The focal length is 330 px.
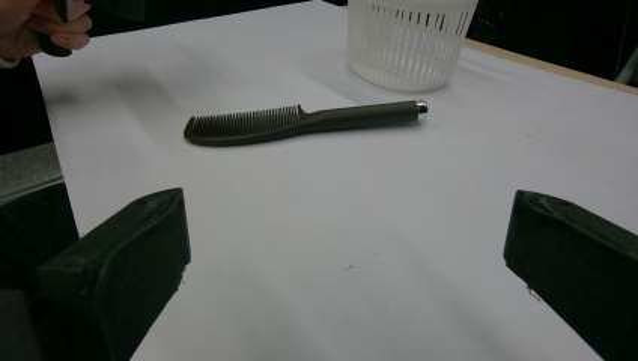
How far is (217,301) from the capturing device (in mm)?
170

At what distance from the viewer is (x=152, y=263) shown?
2.75 inches

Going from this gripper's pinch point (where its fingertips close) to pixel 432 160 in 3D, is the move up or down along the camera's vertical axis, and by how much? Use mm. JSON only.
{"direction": "up", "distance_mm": 23}

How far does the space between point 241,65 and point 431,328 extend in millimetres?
364

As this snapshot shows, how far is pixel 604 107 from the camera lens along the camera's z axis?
32.8cm

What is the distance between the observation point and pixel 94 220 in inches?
8.32

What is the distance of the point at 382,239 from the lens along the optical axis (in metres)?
0.201

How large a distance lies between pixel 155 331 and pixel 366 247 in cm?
11.9

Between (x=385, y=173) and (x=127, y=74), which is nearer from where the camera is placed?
(x=385, y=173)

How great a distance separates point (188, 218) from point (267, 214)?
0.051 m

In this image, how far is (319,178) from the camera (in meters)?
0.245

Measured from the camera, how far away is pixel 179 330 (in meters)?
0.158

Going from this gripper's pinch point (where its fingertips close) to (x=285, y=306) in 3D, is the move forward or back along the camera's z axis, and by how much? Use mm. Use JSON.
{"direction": "forward", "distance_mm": 55}

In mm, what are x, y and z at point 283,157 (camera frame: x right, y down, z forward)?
(-28, -18, 264)

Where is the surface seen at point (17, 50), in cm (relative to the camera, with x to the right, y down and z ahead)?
(-27.6, -11.9, 29.9)

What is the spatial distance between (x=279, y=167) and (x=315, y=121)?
6.0 cm

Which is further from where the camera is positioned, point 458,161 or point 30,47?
point 30,47

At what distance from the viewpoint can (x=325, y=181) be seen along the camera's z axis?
242mm

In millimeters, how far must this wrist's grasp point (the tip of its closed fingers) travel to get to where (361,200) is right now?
116

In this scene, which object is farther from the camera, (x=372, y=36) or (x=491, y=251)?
(x=372, y=36)

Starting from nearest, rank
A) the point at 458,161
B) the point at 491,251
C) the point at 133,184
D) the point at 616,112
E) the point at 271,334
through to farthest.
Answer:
the point at 271,334 → the point at 491,251 → the point at 133,184 → the point at 458,161 → the point at 616,112

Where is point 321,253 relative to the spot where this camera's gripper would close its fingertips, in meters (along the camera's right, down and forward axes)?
(-0.007, 0.037, 0.080)

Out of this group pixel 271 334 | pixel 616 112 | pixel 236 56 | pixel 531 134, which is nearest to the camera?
pixel 271 334

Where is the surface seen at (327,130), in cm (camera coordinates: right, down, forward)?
(0.8, -4.4, 29.2)

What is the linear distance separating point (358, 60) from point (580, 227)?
0.336 meters

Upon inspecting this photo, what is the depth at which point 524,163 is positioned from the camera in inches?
10.20

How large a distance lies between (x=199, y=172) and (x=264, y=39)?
0.308m
